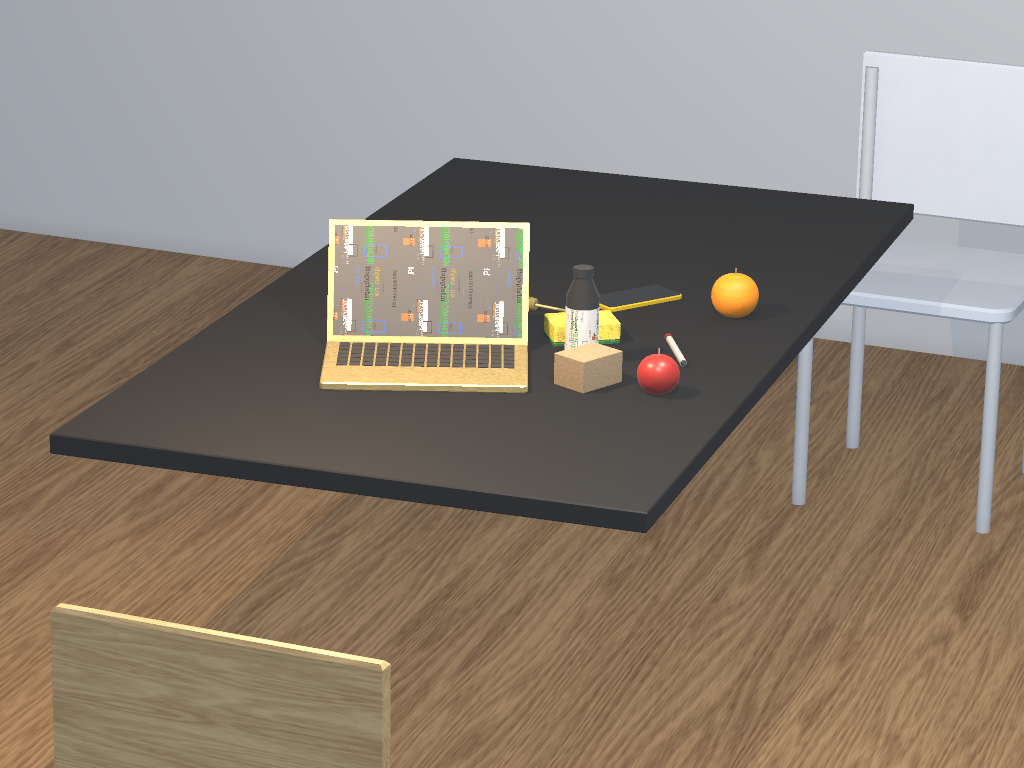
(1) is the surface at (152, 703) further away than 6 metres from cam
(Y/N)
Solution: N
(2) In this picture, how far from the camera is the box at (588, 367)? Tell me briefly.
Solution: It's 4.80 metres away.
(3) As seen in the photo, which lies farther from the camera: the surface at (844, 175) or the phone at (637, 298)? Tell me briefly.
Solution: That would be the surface at (844, 175).
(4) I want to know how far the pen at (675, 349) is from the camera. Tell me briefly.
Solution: About 4.99 metres from the camera.
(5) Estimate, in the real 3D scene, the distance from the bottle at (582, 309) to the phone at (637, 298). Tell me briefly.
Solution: About 0.36 metres, straight-line.
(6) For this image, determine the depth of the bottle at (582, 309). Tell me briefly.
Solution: About 4.90 metres.
